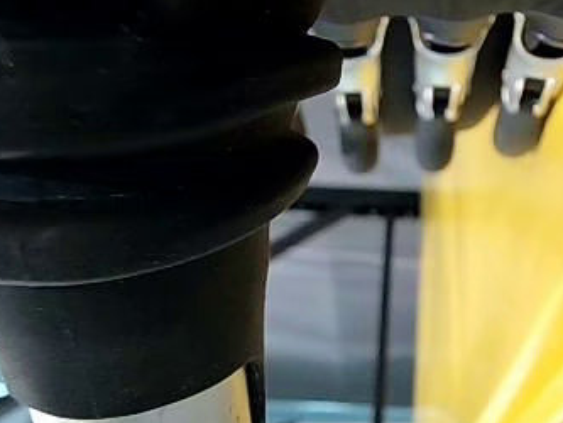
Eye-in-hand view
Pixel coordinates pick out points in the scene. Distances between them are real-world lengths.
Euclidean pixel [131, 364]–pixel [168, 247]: 2.5 centimetres
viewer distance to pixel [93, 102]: 5.7 centimetres
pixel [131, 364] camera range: 8.1 centimetres
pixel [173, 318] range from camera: 7.9 centimetres
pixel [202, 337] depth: 8.2 centimetres
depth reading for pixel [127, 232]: 6.6 centimetres
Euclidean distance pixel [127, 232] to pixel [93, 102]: 1.6 centimetres
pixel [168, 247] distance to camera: 6.7 centimetres
